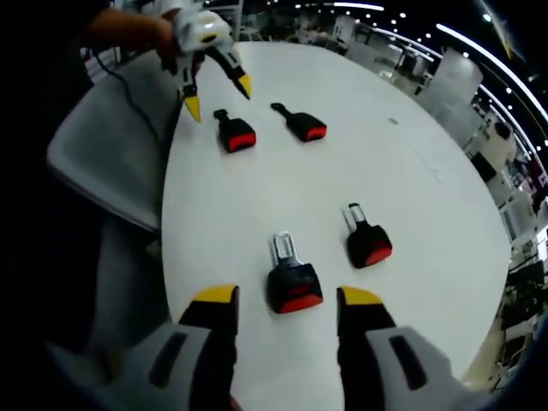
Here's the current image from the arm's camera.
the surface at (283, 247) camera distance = 20.6 cm
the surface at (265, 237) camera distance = 21.2 cm
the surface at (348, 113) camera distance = 40.6 cm
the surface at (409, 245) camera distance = 22.7 cm
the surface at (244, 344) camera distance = 14.8 cm
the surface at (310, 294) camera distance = 15.5 cm
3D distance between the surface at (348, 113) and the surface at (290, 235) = 38.2 cm
